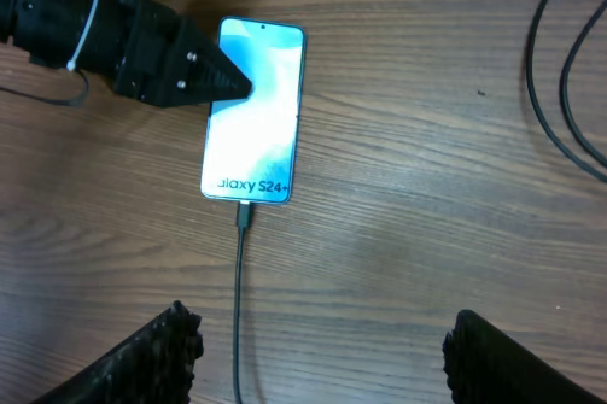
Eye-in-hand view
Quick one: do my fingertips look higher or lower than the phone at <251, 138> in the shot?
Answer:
Lower.
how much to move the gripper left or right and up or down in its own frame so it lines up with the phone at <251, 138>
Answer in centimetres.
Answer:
7.1 centimetres to the left and 3.5 centimetres down.
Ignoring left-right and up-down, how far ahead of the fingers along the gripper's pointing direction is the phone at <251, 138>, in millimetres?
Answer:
261 millimetres.
